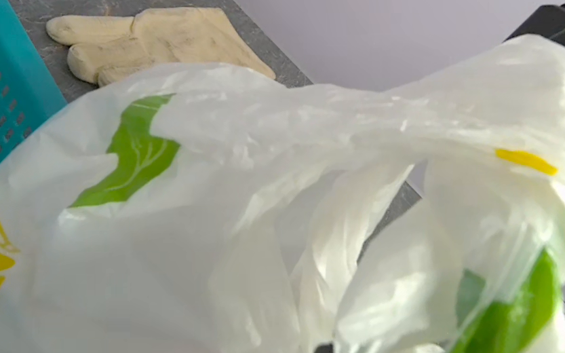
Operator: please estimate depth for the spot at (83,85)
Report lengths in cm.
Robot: Approximately 44.8 centimetres
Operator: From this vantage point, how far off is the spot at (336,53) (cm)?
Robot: Approximately 72.4 centimetres
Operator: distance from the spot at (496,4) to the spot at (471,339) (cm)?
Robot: Approximately 61.3 centimetres
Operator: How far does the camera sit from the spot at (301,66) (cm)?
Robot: Approximately 76.4 centimetres
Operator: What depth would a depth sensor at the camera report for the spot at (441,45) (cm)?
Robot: Approximately 64.0 centimetres
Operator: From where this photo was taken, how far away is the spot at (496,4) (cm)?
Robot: Approximately 58.3 centimetres
